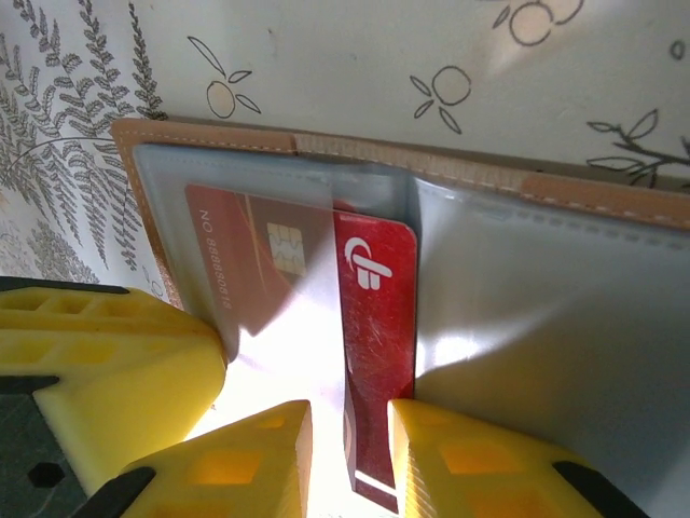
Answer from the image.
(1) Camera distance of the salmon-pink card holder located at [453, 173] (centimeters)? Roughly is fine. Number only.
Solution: 6
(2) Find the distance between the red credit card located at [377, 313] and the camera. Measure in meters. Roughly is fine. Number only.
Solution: 0.08
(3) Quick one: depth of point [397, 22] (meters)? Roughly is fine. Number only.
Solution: 0.06
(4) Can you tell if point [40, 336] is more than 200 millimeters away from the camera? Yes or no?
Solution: No.
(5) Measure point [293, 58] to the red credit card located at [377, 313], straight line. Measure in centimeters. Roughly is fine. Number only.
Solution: 5
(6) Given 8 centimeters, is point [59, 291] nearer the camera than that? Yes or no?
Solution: No.
